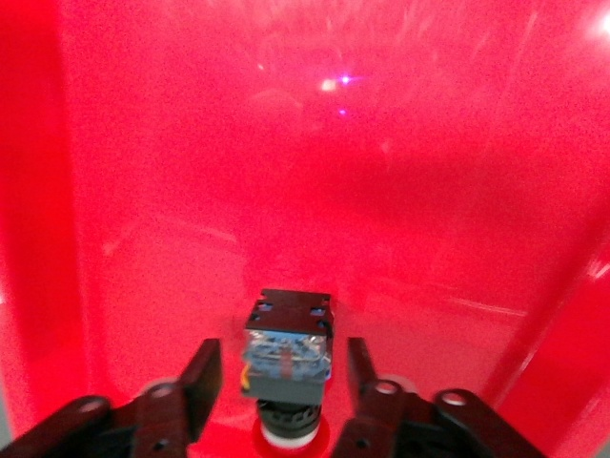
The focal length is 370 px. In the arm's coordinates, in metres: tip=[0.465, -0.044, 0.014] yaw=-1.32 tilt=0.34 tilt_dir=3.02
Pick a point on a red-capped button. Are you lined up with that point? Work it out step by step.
Red-capped button: at (288, 353)
Going straight down, the gripper lands at: (284, 372)
Offset right in the picture ≈ 0.006 m
Offset up in the picture ≈ 0.027 m
Picture right, in the arm's axes = (cos(yaw), sin(yaw)) = (cos(-1.32), sin(-1.32)) = (0.248, -0.969)
Picture up, in the arm's axes = (-sin(yaw), cos(yaw)) = (0.969, 0.248)
Move = offset right * picture right + offset up * picture up = 0.006 * (0.248, -0.969) + 0.027 * (0.969, 0.248) = (0.028, 0.001) m
Goal = tip + move = (0.465, -0.044) + (0.028, 0.001) = (0.493, -0.043) m
Distance to move = sqrt(0.028^2 + 0.001^2) = 0.028 m
Lined up (within 0.02 m)? 0.028 >= 0.02, so no
